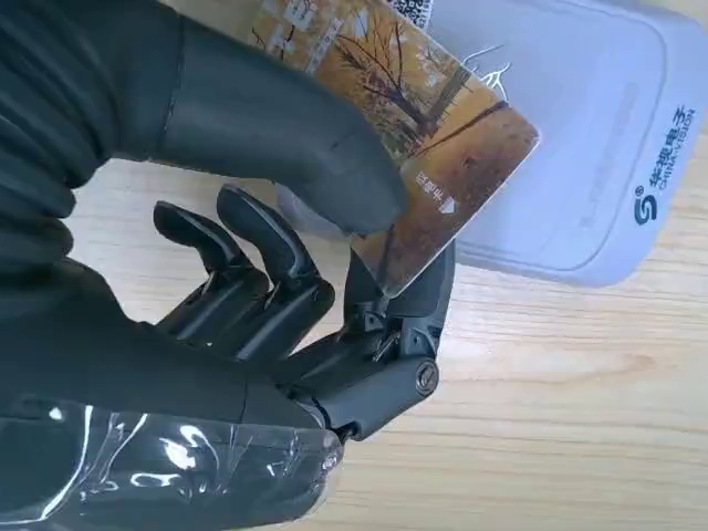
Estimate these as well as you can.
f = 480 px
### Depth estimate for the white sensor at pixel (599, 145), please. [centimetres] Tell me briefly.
Estimated at 14.4cm.

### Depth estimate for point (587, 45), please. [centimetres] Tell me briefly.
Estimated at 13.5cm.

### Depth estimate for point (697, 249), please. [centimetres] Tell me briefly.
Estimated at 16.2cm.

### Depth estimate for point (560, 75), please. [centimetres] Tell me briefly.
Estimated at 13.9cm.

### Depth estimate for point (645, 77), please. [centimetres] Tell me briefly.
Estimated at 13.5cm.

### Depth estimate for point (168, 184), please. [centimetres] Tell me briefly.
Estimated at 17.6cm.

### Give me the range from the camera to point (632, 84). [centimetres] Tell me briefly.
I'd say 13.6cm.

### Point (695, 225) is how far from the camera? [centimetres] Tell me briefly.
Depth: 15.9cm.

